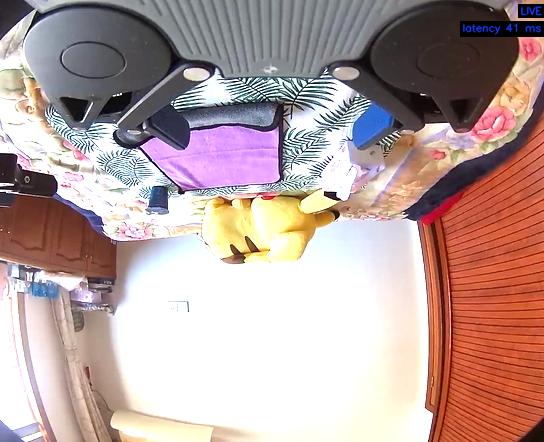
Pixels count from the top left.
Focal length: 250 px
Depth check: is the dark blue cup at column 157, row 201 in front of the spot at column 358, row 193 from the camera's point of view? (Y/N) Y
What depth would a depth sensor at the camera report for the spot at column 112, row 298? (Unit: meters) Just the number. 1.69
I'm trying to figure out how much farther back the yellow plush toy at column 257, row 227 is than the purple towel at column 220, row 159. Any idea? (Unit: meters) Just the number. 0.29
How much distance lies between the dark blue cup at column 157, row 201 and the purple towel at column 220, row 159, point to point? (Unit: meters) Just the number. 0.24
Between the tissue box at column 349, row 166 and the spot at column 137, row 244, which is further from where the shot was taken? spot at column 137, row 244
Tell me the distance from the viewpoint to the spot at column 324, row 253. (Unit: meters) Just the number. 1.79
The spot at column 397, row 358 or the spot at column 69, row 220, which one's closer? spot at column 69, row 220
